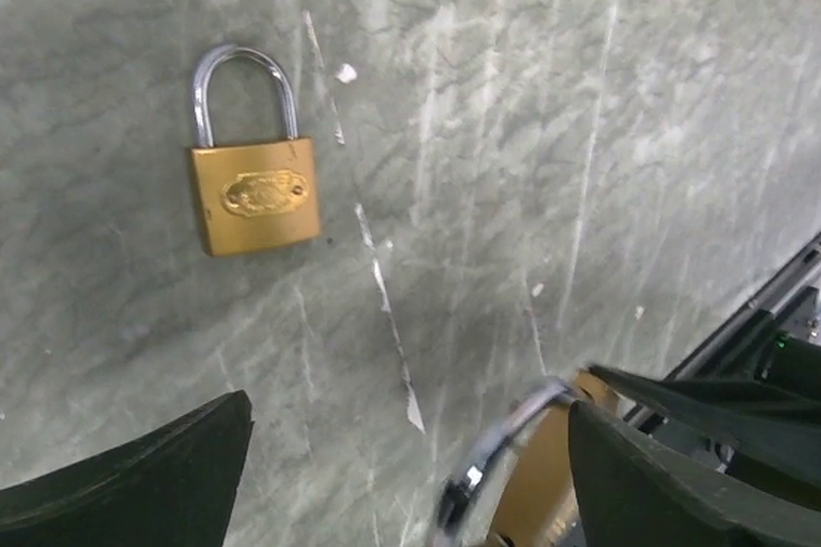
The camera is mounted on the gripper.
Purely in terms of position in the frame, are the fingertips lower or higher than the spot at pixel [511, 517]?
Higher.
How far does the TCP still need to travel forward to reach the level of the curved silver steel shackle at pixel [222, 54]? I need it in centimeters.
8.4 cm.
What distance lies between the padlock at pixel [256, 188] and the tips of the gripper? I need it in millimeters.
79 mm.
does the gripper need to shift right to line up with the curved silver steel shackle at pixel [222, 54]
Nope.
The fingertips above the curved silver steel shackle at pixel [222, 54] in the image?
Nope.
